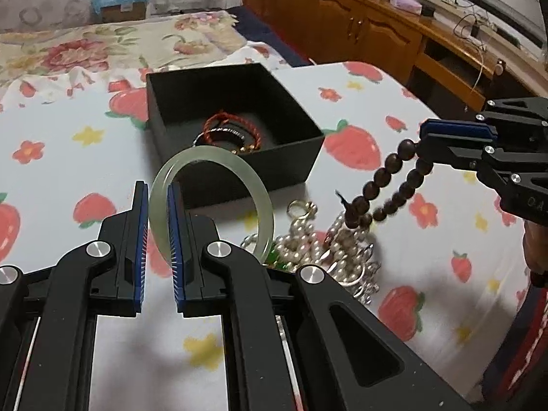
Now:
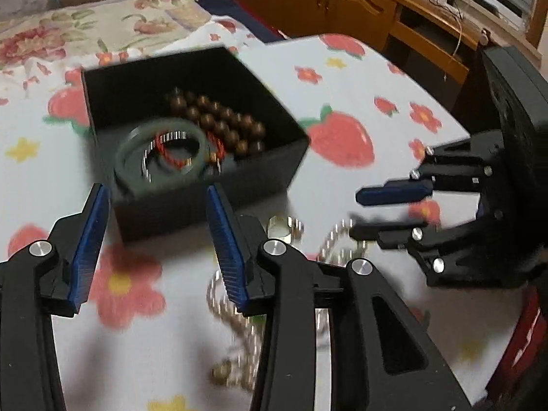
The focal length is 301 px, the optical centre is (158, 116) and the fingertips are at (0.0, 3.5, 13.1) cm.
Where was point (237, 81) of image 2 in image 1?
[270, 94]
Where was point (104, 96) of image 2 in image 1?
[162, 95]
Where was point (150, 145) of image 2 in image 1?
[199, 138]
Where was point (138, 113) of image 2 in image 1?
[188, 113]
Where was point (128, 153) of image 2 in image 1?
[184, 144]
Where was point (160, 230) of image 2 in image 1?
[213, 201]
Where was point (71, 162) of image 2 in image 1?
[131, 148]
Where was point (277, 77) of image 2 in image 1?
[303, 95]
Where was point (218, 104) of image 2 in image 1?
[254, 113]
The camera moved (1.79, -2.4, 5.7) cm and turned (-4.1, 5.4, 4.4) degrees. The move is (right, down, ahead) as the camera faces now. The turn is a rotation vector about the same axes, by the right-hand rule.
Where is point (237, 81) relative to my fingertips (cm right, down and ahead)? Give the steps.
Match in image 1: (270, 94)
Lens distortion: too large to triangulate
Depth ≈ 24.8 cm
Right of the camera ≈ 6.7 cm
Down from the camera ≈ -2.9 cm
Offset = (right, down, depth) − fingertips = (6.7, -2.9, 24.8) − (0.0, 3.5, 13.1) = (6.7, -6.4, 11.7) cm
Is that point where the fingertips would close? no
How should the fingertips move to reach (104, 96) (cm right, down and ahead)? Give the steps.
Match in image 1: (162, 95)
Lens distortion: small
Without the rotation = (162, 95) rotated by (4.1, -5.4, -4.4) degrees = (131, 74)
Disparity in x = 131 − 104 = 27 px
Pixels from centre = 131 − 158 = -27 px
Depth = (focal length × move right − pixels from centre × move ahead) ÷ disparity = (301 × 1.79 − (-27) × 5.7) ÷ 27 = (538.79 − (-153.9)) ÷ 27 = 692.69 ÷ 27 = 25.7 cm
Right of the camera = (x − centre x) × depth ÷ focal length = (104 − 158) × 25.7 ÷ 301 = -4.6 cm
Down from the camera = (y − centre y) × depth ÷ focal length = (96 − 116) × 25.7 ÷ 301 = -1.7 cm
Offset = (right, down, depth) − fingertips = (-4.6, -1.7, 25.7) − (0.0, 3.5, 13.1) = (-4.6, -5.2, 12.6) cm
Is that point where the fingertips would close? no
